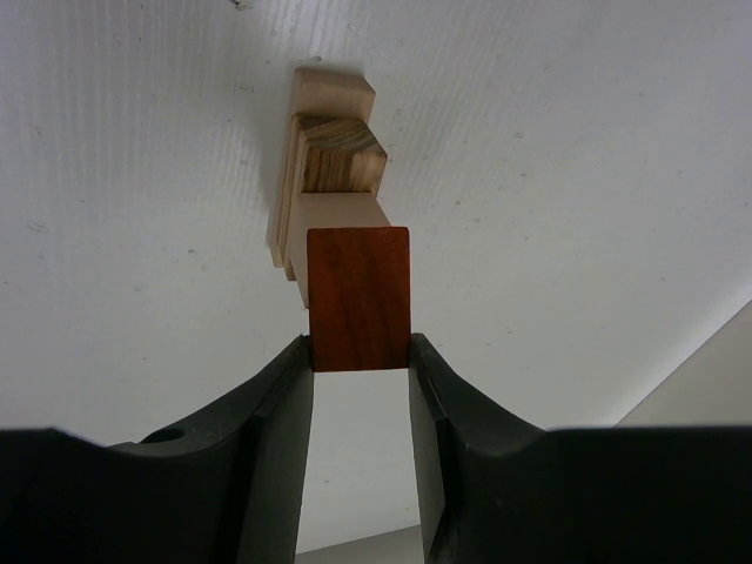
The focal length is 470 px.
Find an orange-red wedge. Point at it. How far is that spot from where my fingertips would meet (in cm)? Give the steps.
Where the fingertips would meet: at (361, 345), depth ~ 14.9 cm
Orange-red wedge: at (361, 297), depth ~ 13.5 cm
Forward = object depth - fingertip depth = 13.5 - 14.9 = -1.4 cm
Right of the fingertips ~ 0.0 cm
Down from the fingertips ~ -1.6 cm
Total distance = sqrt(forward**2 + right**2 + down**2) = sqrt((-1.4)**2 + 0.0**2 + (-1.6)**2) = 2.1 cm
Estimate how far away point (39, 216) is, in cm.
18.5
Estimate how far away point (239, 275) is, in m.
0.237
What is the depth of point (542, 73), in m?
0.212
